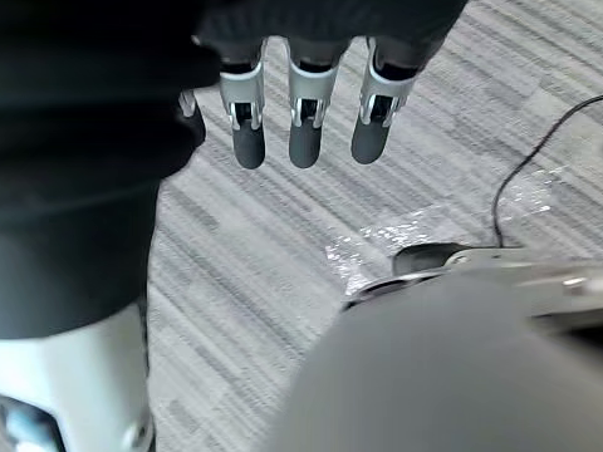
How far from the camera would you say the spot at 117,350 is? Roughly 62 mm from the viewpoint.
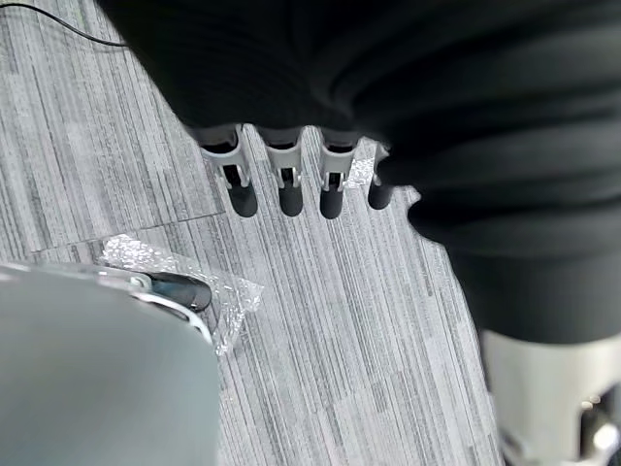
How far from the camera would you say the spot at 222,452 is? Roughly 536 mm from the viewpoint.
